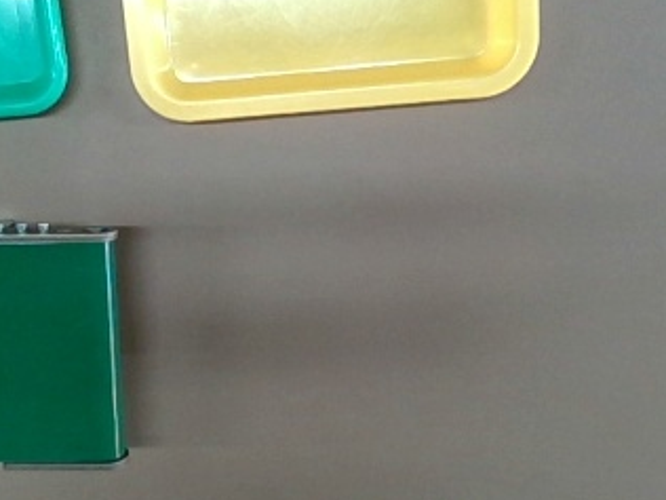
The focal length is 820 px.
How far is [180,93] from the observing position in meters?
0.54

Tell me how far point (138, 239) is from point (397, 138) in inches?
7.66

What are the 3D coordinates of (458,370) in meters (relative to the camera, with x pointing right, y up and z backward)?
(0.090, -0.087, -0.608)

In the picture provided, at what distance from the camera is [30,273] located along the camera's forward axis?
0.50 m

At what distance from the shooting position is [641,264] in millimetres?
600

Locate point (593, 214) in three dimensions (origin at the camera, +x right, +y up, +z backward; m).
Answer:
(0.181, 0.025, -0.589)

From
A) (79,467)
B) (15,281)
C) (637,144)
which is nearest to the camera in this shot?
(15,281)

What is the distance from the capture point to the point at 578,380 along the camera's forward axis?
61.7cm

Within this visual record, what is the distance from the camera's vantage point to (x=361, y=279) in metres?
0.59

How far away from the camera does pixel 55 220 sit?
0.56m

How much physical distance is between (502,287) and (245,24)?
25.8 centimetres

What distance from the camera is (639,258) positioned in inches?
23.57

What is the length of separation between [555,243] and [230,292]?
23.2 centimetres

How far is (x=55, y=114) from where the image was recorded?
546 millimetres

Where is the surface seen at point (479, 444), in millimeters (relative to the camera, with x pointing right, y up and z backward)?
(107, -144, -623)

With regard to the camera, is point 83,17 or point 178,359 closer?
point 83,17

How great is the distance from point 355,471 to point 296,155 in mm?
242

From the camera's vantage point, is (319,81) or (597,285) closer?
(319,81)

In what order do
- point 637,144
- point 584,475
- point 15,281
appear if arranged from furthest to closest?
point 584,475
point 637,144
point 15,281

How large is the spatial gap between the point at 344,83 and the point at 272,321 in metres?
0.18

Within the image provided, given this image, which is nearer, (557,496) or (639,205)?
(639,205)

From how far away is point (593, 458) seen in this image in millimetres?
632

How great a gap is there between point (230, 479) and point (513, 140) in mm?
323
